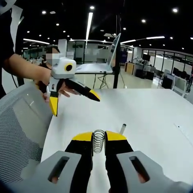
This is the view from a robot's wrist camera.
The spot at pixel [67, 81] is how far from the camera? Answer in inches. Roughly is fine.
11 in

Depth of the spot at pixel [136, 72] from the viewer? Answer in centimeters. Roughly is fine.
461 cm

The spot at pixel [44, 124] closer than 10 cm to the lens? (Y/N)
N

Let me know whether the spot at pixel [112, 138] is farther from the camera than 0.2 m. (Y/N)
N

